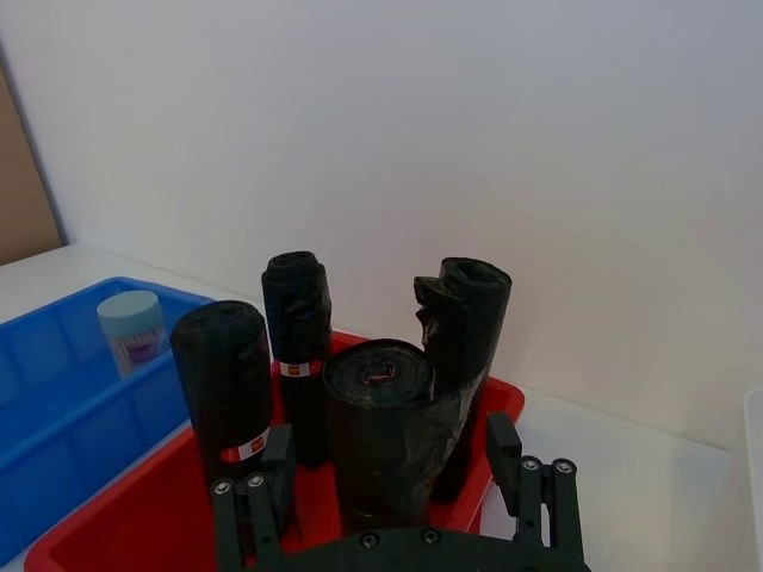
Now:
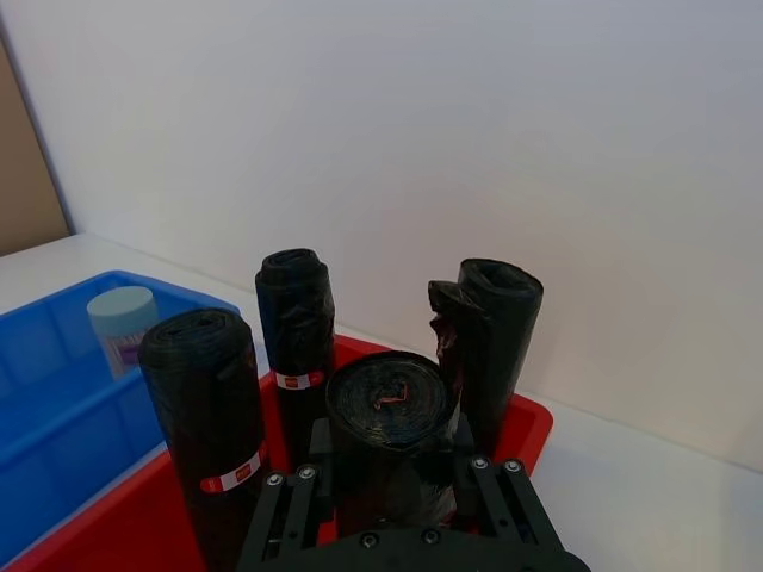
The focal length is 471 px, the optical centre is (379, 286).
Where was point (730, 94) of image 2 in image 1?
[665, 116]
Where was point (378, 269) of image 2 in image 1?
[366, 272]
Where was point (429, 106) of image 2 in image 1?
[411, 124]
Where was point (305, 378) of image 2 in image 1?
[306, 366]
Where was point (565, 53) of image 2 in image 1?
[529, 79]
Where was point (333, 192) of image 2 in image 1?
[323, 201]
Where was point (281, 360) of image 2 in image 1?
[285, 350]
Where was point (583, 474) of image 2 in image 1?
[554, 450]
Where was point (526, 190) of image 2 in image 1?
[498, 197]
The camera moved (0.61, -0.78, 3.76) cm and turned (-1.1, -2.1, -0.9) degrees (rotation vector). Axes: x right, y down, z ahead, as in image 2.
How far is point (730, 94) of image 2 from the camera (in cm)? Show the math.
Match in image 1: (665, 116)
Lens distortion: small
Corrected for the turn = (665, 116) rotated by (1.1, 2.1, 0.9) degrees = (694, 106)
Parallax in x = 694 − 730 = -36 px
Pixels from centre = 694 − 379 = 315 px
Depth = (focal length × move right − pixels from centre × move ahead) / parallax = (471 × 0.61 − 315 × 3.76) / (-36) = (287.31 − 1184.4) / (-36) = -897.09 / (-36) = 24.9 cm
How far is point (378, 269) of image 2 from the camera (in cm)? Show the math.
Match in image 1: (366, 272)
Lens distortion: small
Corrected for the turn = (366, 272) rotated by (1.1, 2.1, 0.9) degrees = (384, 263)
Parallax in x = 384 − 378 = 6 px, too small to triangulate
Estimated depth ≈ 45.1 cm
